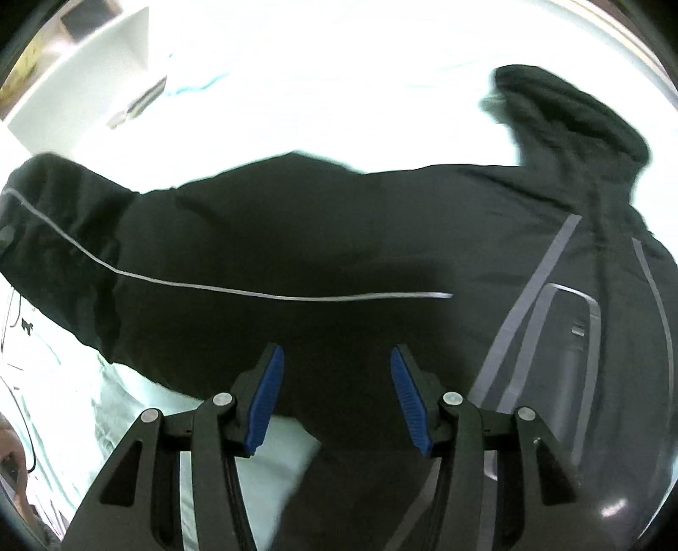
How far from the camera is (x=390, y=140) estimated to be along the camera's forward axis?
0.300 metres

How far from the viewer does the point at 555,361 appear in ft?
0.542

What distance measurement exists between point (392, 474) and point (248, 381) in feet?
0.499

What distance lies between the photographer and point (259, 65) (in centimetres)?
43.6

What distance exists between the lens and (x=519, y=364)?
0.173 m

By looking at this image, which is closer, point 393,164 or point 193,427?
point 193,427

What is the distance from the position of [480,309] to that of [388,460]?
141 millimetres

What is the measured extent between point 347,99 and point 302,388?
0.413m

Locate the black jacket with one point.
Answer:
[322,237]

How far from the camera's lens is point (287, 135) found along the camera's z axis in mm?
338

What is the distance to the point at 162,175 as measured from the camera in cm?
38.2

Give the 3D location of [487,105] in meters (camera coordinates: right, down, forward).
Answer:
(0.246, -0.300, 0.309)

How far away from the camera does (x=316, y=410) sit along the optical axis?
176 millimetres

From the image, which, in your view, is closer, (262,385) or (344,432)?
(262,385)

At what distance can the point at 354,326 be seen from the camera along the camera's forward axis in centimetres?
19.6

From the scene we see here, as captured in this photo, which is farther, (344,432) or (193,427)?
(344,432)

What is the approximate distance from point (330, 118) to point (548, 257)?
34.3 cm

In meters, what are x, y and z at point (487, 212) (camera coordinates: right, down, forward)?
(0.149, -0.073, 0.226)
